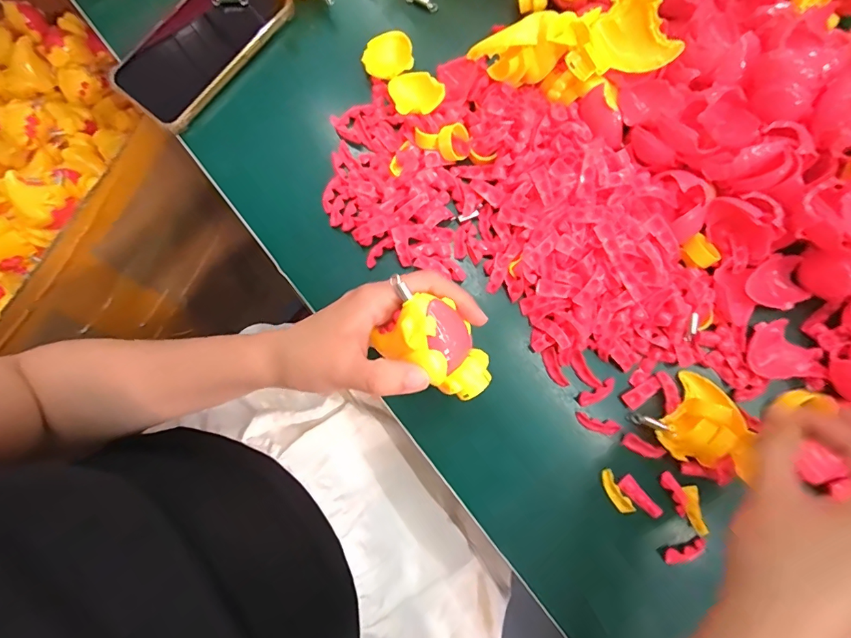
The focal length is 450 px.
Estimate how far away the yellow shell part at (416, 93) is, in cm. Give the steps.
Edges: (387, 91), (445, 91)
True span ~ 4.4 cm
Span in pixels = 445 - 387 = 58 px
Distance = focal length * true span / span in pixels = 450 * 4.4 / 58 = 34.1 cm
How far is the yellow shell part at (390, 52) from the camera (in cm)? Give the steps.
Edges: (361, 59), (414, 59)
True span ~ 4.2 cm
Span in pixels = 414 - 361 = 53 px
Distance = focal length * true span / span in pixels = 450 * 4.2 / 53 = 35.7 cm
